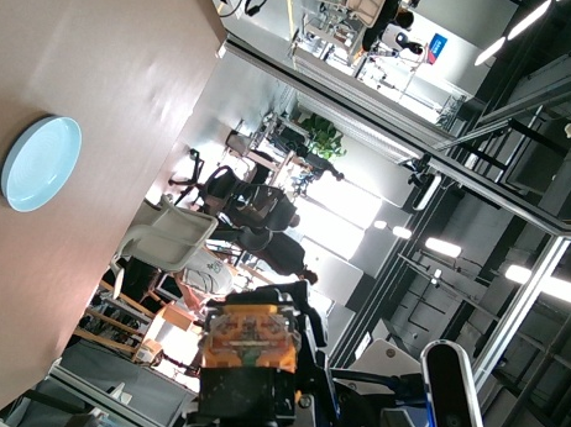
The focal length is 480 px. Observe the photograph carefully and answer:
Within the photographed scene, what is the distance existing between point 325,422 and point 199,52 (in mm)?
1236

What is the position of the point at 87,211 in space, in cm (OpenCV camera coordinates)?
(-48.4, -0.4, 115.6)

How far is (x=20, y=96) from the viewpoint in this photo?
0.71 m

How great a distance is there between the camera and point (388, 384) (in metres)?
0.32

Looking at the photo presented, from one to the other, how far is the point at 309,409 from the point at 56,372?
4.975ft

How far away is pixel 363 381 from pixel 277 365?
0.559 ft

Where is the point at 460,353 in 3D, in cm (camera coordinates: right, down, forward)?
(11.2, 9.0, 30.5)

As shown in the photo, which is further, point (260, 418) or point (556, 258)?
point (556, 258)

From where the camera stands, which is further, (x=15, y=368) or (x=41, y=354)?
(x=41, y=354)

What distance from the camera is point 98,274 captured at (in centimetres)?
146.2

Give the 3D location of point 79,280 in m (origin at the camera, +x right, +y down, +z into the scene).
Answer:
(-0.585, 0.192, 1.333)

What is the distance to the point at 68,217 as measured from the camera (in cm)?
106.7

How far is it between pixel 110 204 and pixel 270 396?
3.945 ft

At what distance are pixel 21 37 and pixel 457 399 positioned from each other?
694 millimetres

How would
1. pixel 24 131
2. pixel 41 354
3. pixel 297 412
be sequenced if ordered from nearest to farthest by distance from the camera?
pixel 297 412 → pixel 24 131 → pixel 41 354

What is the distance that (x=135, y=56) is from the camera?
995 mm

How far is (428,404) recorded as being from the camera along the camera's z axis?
295 mm

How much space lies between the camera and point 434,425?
0.922ft

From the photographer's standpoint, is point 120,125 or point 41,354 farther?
point 41,354

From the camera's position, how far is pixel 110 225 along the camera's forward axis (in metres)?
1.36

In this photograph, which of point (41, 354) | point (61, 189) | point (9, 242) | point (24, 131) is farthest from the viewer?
point (41, 354)

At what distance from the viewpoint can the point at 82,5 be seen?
0.75 metres

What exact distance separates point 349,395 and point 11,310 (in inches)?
38.05
